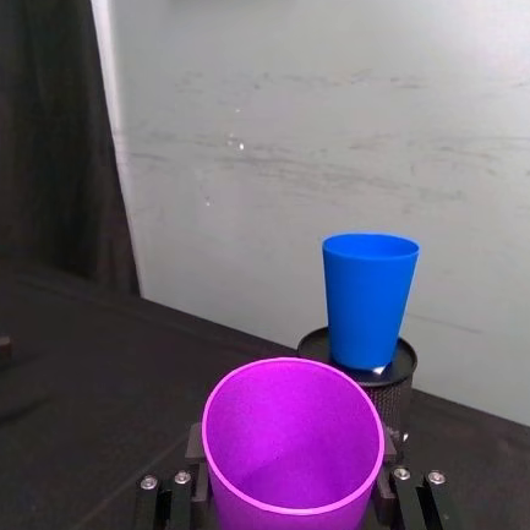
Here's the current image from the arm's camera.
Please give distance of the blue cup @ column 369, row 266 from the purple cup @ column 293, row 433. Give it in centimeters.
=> approximately 15.2 cm
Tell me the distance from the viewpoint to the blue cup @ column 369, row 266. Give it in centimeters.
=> approximately 29.5 cm
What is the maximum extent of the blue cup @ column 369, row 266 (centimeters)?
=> approximately 9.7 cm
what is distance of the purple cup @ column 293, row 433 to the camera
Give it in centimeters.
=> approximately 16.9 cm
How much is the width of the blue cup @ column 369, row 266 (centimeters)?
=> approximately 5.0 cm
